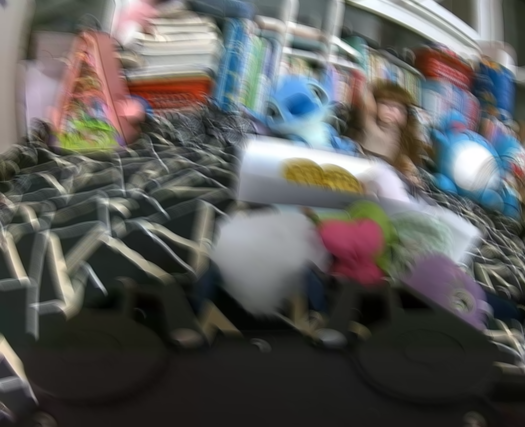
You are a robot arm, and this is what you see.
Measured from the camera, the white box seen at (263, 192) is 278 mm away.
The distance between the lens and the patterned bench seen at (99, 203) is 234 mm.
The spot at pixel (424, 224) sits 186 mm from the camera.
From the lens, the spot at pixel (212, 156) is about 432 mm away.
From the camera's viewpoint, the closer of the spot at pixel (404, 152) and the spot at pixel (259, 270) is the spot at pixel (259, 270).
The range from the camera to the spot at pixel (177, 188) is 297 mm.
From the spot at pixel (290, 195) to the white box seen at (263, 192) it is 31 mm.
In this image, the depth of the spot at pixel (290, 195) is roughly 279 mm.
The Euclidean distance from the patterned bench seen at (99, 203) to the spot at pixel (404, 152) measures 587 mm.
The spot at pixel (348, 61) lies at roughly 521 mm from the camera.
